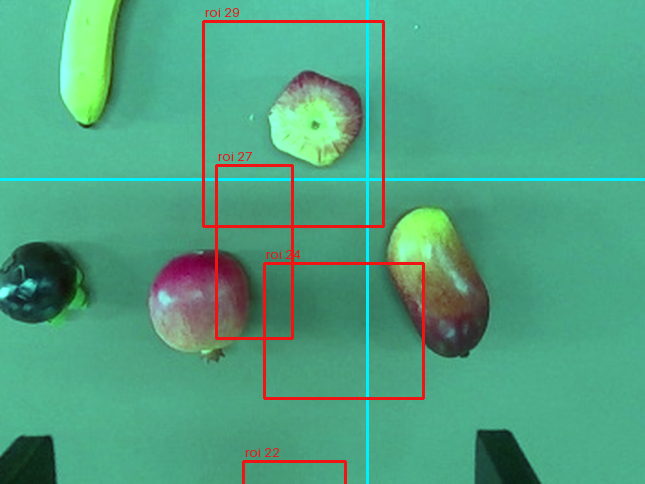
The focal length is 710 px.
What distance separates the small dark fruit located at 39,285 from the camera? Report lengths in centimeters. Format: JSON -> {"result_cm": 54.5}
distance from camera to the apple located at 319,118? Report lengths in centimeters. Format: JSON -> {"result_cm": 49.1}
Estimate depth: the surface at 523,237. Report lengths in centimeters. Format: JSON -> {"result_cm": 57.4}
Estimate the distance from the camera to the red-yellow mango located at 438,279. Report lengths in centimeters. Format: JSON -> {"result_cm": 52.8}
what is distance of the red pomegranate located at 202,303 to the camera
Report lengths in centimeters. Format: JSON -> {"result_cm": 53.0}
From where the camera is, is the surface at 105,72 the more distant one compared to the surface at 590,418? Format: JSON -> {"result": false}
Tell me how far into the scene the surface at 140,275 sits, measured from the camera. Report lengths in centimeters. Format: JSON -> {"result_cm": 58.8}
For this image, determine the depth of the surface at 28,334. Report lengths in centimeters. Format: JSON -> {"result_cm": 60.4}
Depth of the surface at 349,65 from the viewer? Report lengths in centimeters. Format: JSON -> {"result_cm": 53.5}
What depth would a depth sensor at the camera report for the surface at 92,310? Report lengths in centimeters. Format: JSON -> {"result_cm": 59.7}
